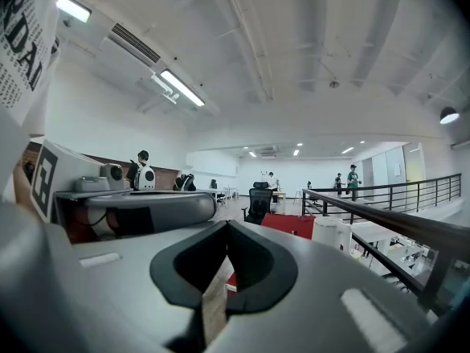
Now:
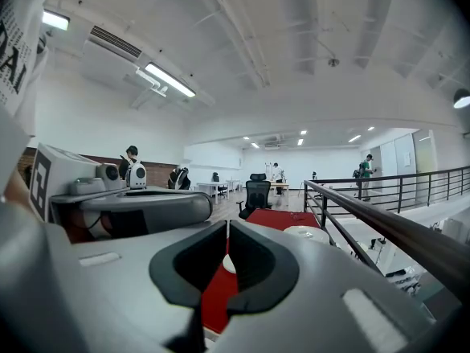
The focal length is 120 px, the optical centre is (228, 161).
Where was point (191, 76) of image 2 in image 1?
[201, 86]
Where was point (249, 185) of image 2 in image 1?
[252, 192]
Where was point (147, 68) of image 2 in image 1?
[162, 74]
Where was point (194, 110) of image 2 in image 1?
[198, 118]
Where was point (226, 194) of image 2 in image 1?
[224, 201]
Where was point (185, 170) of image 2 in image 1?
[191, 176]
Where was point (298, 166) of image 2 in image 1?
[292, 175]
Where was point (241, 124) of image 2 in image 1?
[245, 134]
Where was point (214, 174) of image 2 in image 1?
[213, 180]
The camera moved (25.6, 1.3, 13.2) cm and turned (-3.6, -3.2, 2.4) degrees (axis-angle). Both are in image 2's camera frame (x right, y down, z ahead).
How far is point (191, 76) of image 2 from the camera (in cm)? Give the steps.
In image 1: (201, 86)
Lens distortion: too large to triangulate
Estimated depth ≈ 234.8 cm
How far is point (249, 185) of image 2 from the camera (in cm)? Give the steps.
In image 1: (252, 192)
Lens distortion: small
Without the rotation = (252, 192) rotated by (3.6, 3.2, -2.4) degrees = (260, 183)
Shift in x = 260 - 249 = 11 px
Pixels from centre = 260 - 228 = 32 px
Depth = (focal length * move right - pixels from centre * move ahead) / shift = (120 * 25.6 - 32 * 13.2) / 11 = (3072 - 422.4) / 11 = 2649.6 / 11 = 240.9 cm
